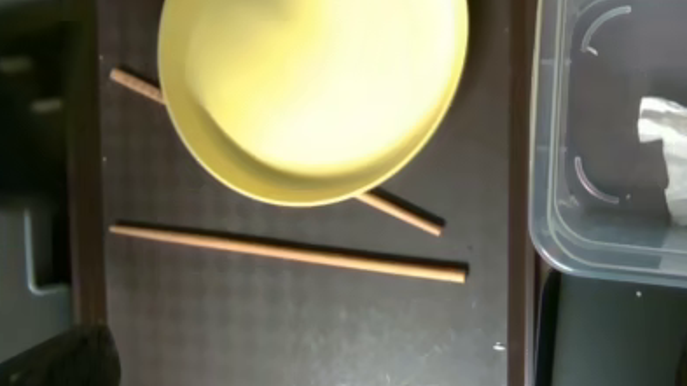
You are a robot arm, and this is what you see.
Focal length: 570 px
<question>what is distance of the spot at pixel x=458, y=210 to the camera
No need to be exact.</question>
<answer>Around 12 in.</answer>
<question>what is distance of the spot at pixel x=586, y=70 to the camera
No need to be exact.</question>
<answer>Around 11 in.</answer>
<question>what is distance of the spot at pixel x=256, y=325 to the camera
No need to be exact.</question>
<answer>Around 14 in.</answer>
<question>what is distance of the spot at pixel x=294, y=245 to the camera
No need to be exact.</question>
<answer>Around 14 in.</answer>
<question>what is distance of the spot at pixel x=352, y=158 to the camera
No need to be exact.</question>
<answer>Around 13 in.</answer>
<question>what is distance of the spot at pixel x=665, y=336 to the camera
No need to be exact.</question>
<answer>Around 11 in.</answer>
